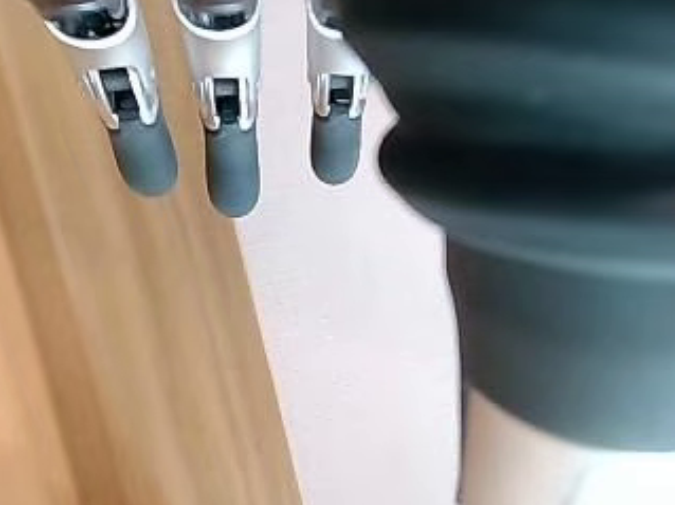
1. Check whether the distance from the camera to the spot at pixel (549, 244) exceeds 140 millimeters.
no
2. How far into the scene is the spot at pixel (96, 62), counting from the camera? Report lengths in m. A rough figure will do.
0.12 meters
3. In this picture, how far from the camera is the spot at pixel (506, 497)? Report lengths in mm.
72 millimeters
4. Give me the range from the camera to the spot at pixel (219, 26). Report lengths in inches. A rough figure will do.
4 inches
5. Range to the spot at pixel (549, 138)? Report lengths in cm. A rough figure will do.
5 centimeters
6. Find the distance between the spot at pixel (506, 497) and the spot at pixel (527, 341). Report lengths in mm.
22 millimeters
